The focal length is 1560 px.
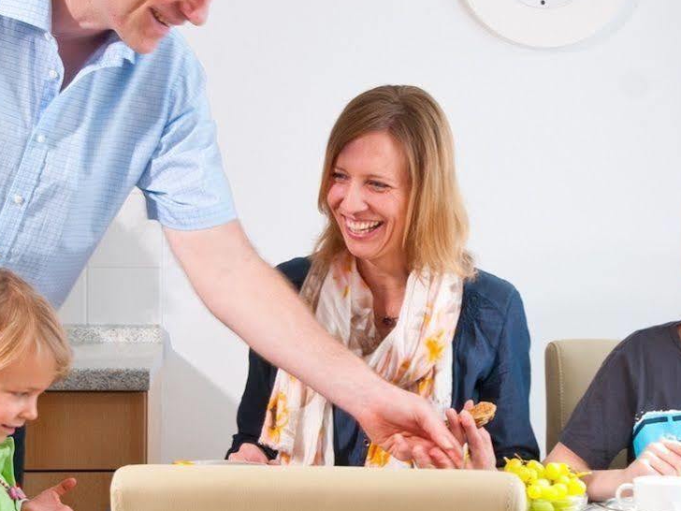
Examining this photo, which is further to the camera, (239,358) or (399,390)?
(239,358)

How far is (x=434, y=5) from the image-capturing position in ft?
11.1

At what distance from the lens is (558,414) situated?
275 centimetres

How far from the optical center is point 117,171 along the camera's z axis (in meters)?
2.15

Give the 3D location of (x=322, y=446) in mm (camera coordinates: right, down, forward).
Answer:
(-29, 307, 2496)

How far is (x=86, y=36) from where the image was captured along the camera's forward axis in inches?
82.4

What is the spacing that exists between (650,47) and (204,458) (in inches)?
52.1

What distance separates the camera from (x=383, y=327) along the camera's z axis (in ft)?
8.53

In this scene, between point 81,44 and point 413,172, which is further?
point 413,172

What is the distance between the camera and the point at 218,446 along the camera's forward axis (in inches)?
133

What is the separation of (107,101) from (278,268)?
66 cm

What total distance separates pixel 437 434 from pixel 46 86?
0.67m

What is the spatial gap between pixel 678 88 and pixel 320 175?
873 mm

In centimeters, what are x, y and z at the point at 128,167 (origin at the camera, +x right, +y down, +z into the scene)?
(-29, -12, 217)

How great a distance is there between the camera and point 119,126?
2.12 metres

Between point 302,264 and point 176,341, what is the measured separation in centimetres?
74

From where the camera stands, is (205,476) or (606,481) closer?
(205,476)

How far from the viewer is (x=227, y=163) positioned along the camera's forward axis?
337cm

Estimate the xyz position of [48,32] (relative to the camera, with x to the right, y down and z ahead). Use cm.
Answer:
(-37, -28, 201)

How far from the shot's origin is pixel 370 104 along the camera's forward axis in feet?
8.37

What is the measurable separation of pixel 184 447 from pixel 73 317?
37 centimetres

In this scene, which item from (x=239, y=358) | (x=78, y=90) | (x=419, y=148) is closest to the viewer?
(x=78, y=90)

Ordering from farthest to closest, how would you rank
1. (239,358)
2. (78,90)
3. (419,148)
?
(239,358) → (419,148) → (78,90)
